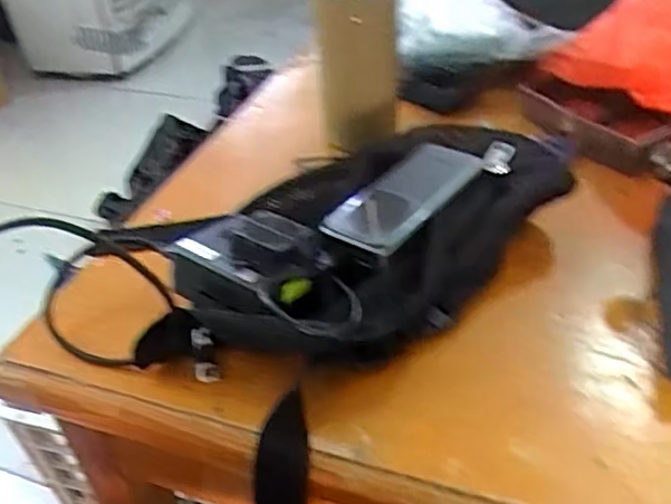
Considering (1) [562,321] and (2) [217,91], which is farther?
(2) [217,91]

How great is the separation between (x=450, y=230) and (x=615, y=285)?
113mm

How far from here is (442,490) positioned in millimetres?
344

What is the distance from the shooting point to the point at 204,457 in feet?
1.300

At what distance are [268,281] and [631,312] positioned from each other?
224 mm

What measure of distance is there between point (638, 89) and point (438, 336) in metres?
0.325

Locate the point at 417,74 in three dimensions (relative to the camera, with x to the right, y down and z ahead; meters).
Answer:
(0.076, -0.164, 0.642)

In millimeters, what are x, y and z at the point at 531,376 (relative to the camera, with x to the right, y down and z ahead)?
(112, 71, 385)

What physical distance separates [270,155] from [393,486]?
329 millimetres

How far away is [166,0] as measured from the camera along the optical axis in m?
2.241

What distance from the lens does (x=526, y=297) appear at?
43.8 centimetres

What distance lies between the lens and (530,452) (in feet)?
1.155

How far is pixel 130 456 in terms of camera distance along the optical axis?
1.597 ft

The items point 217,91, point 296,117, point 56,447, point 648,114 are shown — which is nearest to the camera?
point 648,114

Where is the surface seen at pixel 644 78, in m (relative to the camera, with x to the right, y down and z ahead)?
(0.259, -0.144, 0.579)

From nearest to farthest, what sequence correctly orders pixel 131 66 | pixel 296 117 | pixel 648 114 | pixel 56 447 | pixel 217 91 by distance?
1. pixel 648 114
2. pixel 296 117
3. pixel 56 447
4. pixel 217 91
5. pixel 131 66

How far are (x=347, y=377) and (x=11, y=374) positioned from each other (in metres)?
0.218

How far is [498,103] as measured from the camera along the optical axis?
62.6 centimetres

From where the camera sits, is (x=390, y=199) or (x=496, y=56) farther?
(x=496, y=56)

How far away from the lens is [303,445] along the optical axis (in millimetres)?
366

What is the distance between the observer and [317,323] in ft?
1.265

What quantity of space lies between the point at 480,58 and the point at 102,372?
425mm
